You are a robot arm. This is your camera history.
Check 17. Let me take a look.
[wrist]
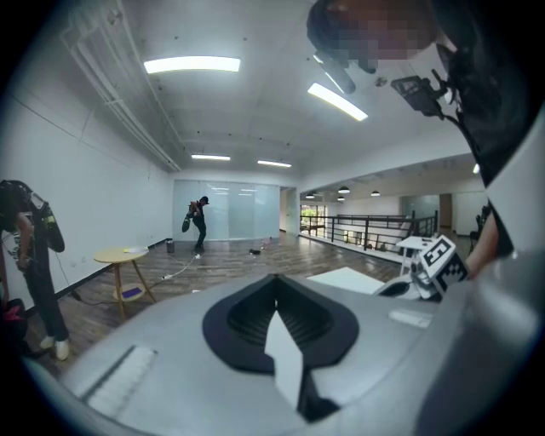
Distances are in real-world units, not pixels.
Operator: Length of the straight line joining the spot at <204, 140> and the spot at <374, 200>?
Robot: A string stretched from the spot at <204, 140> to the spot at <374, 200> would measure 587 cm.
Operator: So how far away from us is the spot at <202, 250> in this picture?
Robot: The spot at <202, 250> appears at a camera distance of 305 cm.
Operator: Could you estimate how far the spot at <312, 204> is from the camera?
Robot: Measured from the camera, the spot at <312, 204> is 518 cm away.
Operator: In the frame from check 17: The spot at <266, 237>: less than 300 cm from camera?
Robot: No
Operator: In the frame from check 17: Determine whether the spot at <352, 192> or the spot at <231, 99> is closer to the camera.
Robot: Of the spot at <352, 192> and the spot at <231, 99>, the lower depth value goes to the spot at <231, 99>.
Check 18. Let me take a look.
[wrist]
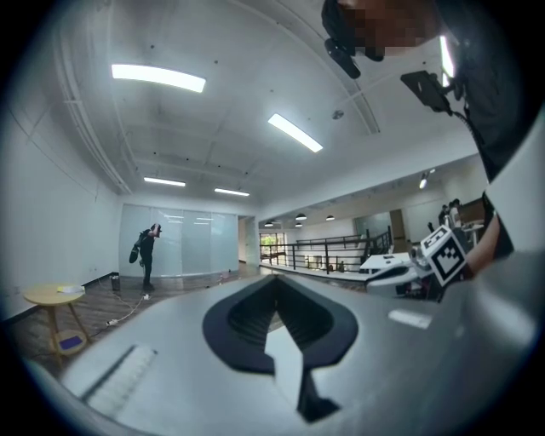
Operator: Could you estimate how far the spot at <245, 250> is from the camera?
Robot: The distance between the camera and the spot at <245, 250> comes out to 563 cm.
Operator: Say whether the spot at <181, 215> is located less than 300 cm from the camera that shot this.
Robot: No
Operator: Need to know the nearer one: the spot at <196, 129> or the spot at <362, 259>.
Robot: Of the two, the spot at <196, 129> and the spot at <362, 259>, the one nearest the camera is the spot at <196, 129>.
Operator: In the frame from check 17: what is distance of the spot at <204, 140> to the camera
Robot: The spot at <204, 140> appears at a camera distance of 326 cm.
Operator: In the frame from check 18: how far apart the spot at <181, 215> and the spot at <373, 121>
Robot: From the spot at <181, 215> to the spot at <373, 121> it is 569 cm.
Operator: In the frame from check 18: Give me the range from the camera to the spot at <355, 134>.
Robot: Judging by eye, the spot at <355, 134> is 248 cm from the camera.
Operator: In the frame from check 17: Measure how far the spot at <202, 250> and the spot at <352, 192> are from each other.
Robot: In the real scene, the spot at <202, 250> and the spot at <352, 192> are separated by 537 cm, point to point.
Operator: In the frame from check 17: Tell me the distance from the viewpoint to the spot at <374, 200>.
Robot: Measured from the camera, the spot at <374, 200> is 389 cm away.
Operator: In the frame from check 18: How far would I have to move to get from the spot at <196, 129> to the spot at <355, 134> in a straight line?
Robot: As the crow flies, the spot at <196, 129> to the spot at <355, 134> is 363 cm.
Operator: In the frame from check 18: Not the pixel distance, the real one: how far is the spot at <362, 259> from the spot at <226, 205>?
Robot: Going straight from the spot at <362, 259> to the spot at <226, 205> covers 471 cm.
